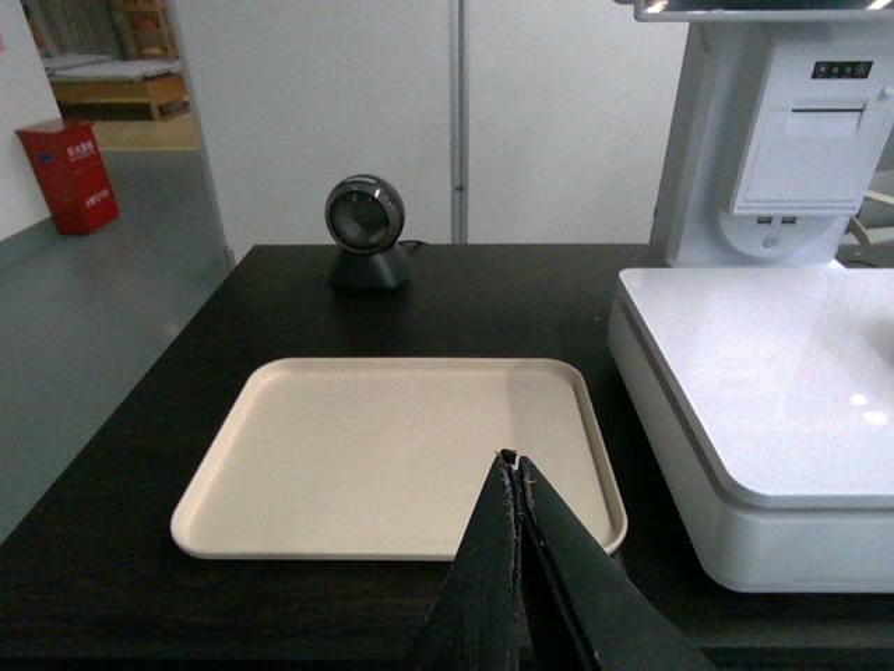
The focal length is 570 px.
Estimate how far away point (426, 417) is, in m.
0.485
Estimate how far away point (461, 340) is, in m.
0.590
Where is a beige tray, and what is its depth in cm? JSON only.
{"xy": [340, 457], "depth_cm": 44.4}
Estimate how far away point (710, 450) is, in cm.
32.3
